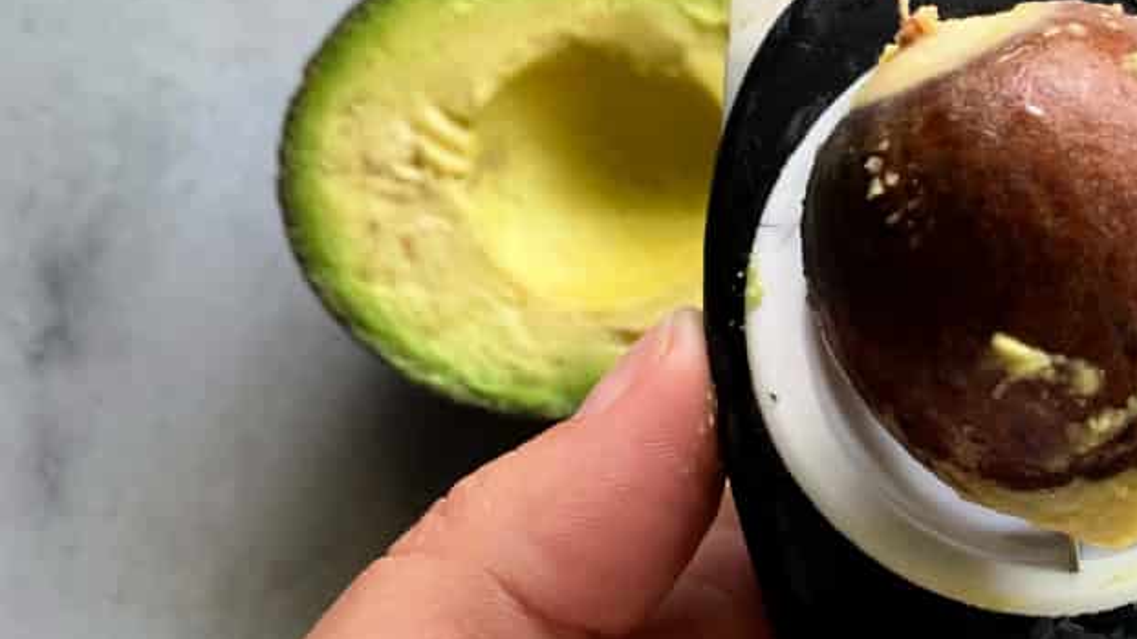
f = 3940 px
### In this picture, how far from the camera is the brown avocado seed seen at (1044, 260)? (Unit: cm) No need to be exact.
Around 31cm.

